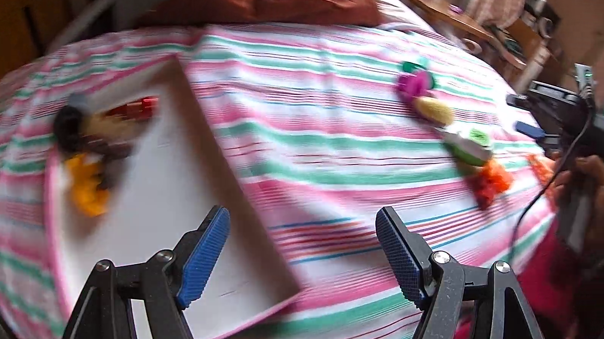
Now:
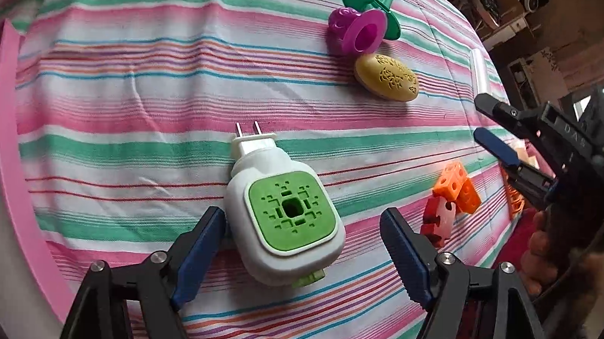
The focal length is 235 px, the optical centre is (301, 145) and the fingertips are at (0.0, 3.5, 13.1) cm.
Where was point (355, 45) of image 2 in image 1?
[413, 94]
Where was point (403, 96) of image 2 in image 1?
[447, 121]
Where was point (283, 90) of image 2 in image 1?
[382, 118]
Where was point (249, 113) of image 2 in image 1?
[367, 128]
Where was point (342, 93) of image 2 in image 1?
[411, 121]
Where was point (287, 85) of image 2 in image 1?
[383, 116]
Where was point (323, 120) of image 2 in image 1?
[405, 133]
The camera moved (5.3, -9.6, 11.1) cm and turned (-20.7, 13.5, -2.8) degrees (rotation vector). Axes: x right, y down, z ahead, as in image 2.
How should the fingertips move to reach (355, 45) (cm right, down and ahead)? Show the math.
Same point in image 1: (413, 94)
Lens distortion: large, but it mostly cancels out here
With the camera's turn undone = (413, 94) rotated by (20.7, -13.5, 2.8) degrees = (366, 7)
Shift in y = 7 - 45 = -38 px
Pixels from centre = 7 - 145 = -138 px
Depth = (focal length * move down - pixels from centre * move ahead) / shift = (235 * (-9.6) - (-138) * 11.1) / (-38) = (-2256 - (-1531.8)) / (-38) = -724.2 / (-38) = 19.1 cm
Right of the camera ~ 4.8 cm
Down from the camera ~ -8.9 cm
From the fingertips = (right, down, depth) - fingertips = (4.8, -8.9, 19.1) - (0.0, 3.5, 13.1) = (4.8, -12.4, 6.0) cm
Between the fingers? no
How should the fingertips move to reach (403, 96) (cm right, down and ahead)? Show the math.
Same point in image 1: (447, 121)
Lens distortion: large, but it mostly cancels out here
With the camera's turn undone = (447, 121) rotated by (20.7, -13.5, 2.8) degrees = (392, 42)
Shift in y = 42 - 96 = -54 px
Pixels from centre = 42 - 145 = -103 px
Depth = (focal length * move down - pixels from centre * move ahead) / shift = (235 * (-9.6) - (-103) * 11.1) / (-54) = (-2256 - (-1143.3)) / (-54) = -1112.7 / (-54) = 20.6 cm
Right of the camera ~ 9.8 cm
Down from the camera ~ -4.7 cm
From the fingertips = (right, down, depth) - fingertips = (9.8, -4.7, 20.6) - (0.0, 3.5, 13.1) = (9.8, -8.2, 7.5) cm
Between the fingers? no
